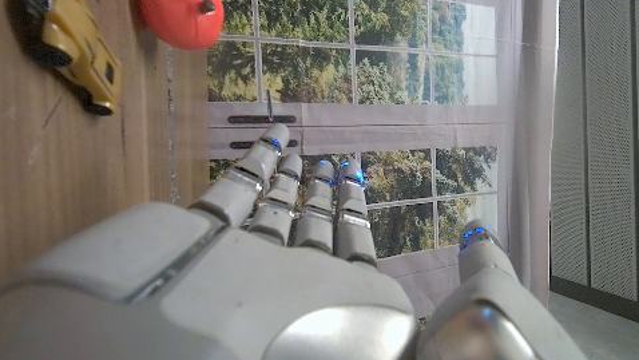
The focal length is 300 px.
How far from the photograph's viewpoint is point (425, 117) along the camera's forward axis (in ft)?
2.038

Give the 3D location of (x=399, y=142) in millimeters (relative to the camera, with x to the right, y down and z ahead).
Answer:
(172, -74, 618)

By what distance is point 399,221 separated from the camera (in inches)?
24.89

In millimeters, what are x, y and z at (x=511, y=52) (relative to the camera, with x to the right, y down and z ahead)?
(451, -277, 637)

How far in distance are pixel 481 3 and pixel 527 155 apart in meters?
0.337

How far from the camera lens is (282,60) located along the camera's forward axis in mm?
588

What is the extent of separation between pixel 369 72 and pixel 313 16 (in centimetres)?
14.6

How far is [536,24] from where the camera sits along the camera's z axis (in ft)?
1.972

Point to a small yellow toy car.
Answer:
(68,43)

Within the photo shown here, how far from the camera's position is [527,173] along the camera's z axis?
2.060 ft

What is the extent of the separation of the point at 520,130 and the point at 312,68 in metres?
0.490

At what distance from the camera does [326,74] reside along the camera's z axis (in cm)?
59.5

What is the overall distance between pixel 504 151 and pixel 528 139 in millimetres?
56

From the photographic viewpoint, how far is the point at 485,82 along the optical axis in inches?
24.94

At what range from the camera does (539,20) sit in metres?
0.598

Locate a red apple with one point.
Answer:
[179, 4]
